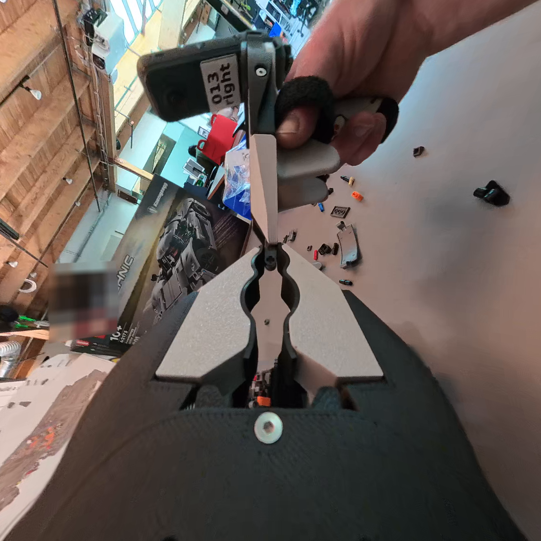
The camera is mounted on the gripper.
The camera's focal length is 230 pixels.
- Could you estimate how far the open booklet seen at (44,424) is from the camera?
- 12.9 in
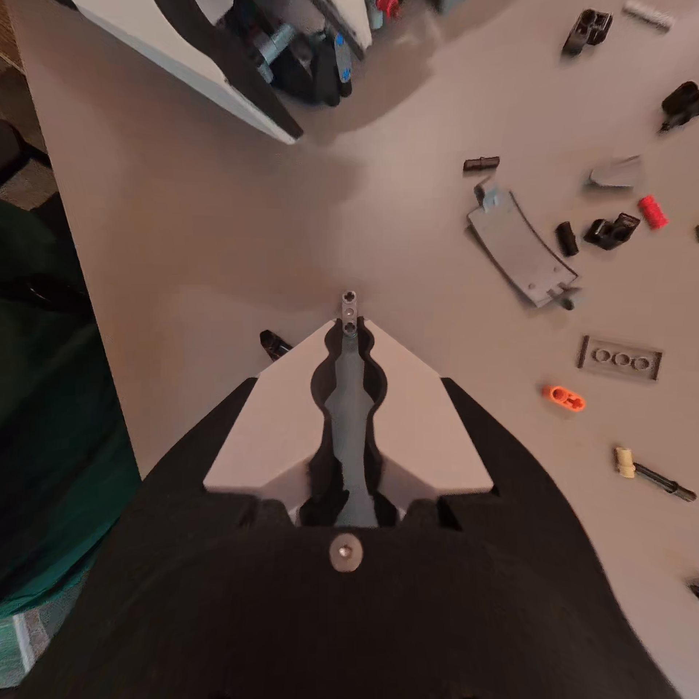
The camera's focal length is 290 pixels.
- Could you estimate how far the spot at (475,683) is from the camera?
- 1.5 in
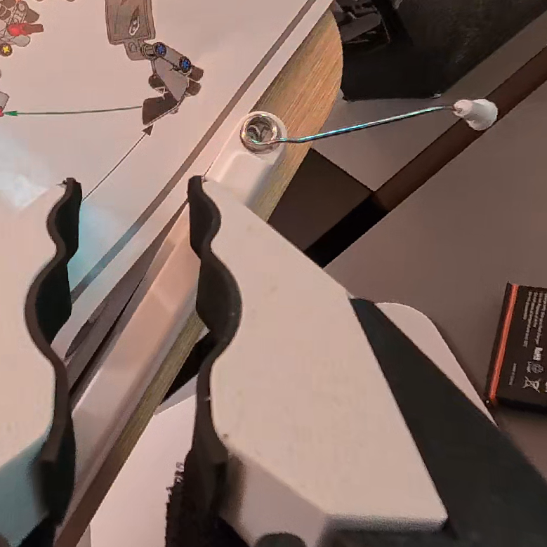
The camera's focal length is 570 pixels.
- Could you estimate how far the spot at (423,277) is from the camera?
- 12.9 in
